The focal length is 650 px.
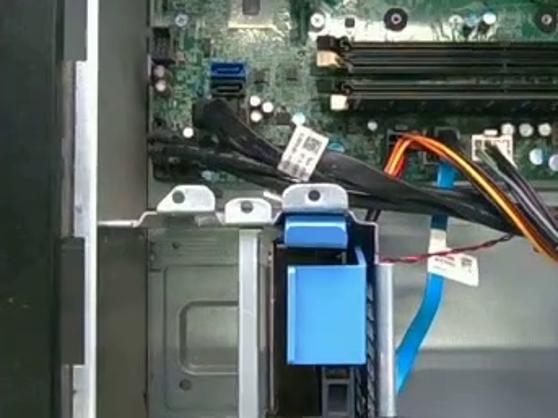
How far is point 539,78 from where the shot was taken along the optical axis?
0.995 feet

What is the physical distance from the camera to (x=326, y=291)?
0.561ft

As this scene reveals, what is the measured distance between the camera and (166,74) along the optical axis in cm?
31.1

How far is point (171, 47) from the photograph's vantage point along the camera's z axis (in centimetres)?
30.9

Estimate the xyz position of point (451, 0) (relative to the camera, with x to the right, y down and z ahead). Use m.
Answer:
(0.085, -0.103, 0.313)

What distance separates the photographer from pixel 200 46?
1.035ft

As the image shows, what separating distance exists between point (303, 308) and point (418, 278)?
0.167 m

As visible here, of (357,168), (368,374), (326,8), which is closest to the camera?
(368,374)

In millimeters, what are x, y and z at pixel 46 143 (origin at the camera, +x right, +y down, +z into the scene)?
(-56, -16, 158)

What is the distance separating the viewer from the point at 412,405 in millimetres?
325

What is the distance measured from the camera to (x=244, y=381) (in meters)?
0.175

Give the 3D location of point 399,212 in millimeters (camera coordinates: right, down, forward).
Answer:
(49, 1, 260)

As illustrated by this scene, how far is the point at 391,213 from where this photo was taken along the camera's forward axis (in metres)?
0.274

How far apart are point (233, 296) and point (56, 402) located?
171mm

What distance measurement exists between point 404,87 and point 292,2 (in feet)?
0.229

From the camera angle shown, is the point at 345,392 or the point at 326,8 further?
the point at 326,8

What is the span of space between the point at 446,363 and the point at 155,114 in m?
0.191

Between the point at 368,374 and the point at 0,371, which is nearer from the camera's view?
the point at 0,371

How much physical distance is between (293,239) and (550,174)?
19.1 centimetres

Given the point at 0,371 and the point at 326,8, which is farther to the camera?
the point at 326,8

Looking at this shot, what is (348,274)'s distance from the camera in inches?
6.74

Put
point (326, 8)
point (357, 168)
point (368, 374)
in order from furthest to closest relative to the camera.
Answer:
point (326, 8)
point (357, 168)
point (368, 374)

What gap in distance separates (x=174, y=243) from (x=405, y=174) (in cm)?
12.1
